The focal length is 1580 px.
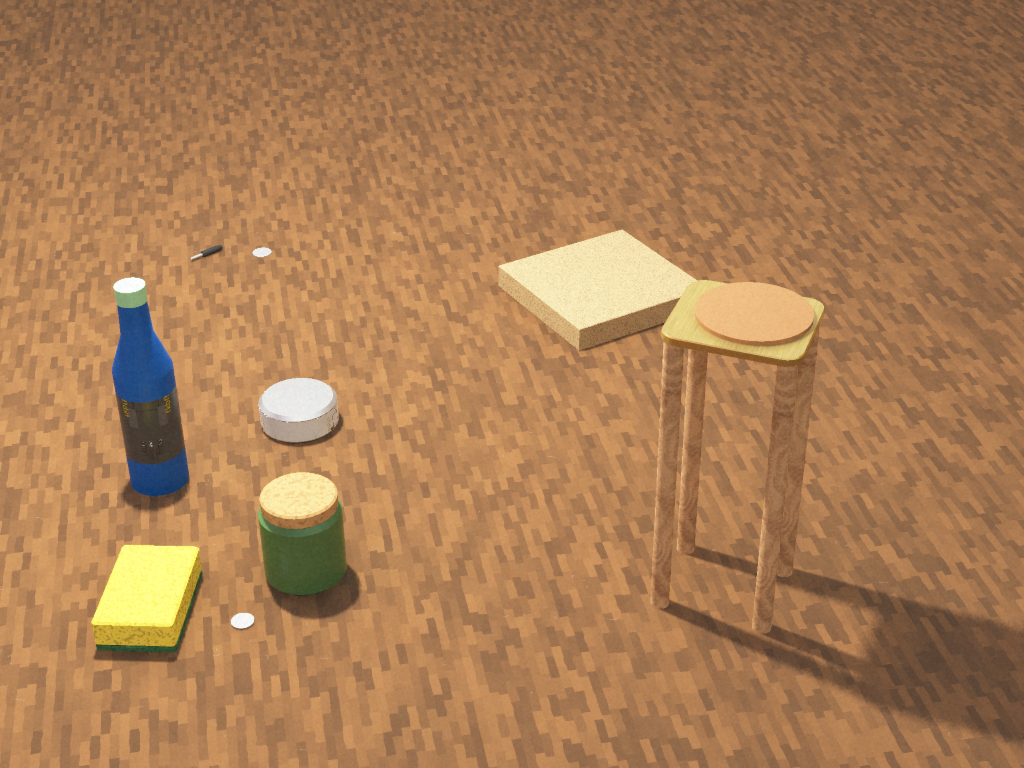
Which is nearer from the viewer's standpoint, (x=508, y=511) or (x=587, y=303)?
(x=508, y=511)

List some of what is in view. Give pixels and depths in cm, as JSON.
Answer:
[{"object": "box", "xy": [596, 288], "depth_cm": 192.3}, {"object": "coin", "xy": [242, 621], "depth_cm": 145.5}]

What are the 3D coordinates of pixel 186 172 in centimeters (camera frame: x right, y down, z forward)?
(-47.2, -30.6, 228.5)

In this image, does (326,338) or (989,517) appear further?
(326,338)

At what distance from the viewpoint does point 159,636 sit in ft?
4.63

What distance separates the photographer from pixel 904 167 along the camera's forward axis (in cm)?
227.9

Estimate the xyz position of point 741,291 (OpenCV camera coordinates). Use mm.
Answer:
(199, -80, 1365)

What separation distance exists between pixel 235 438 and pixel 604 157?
2.767 ft

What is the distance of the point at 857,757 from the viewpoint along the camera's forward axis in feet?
4.29

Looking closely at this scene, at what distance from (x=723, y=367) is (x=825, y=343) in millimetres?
137

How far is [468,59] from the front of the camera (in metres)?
2.65

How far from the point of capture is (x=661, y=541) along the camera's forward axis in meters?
1.43

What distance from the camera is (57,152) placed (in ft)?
7.70

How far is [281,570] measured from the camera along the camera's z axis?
1.47 metres

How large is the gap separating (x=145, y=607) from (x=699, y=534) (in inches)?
21.16

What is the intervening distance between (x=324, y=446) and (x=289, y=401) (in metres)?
0.06

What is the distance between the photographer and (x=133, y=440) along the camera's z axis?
62.59 inches

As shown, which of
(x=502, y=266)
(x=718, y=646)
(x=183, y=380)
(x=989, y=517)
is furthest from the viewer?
(x=502, y=266)
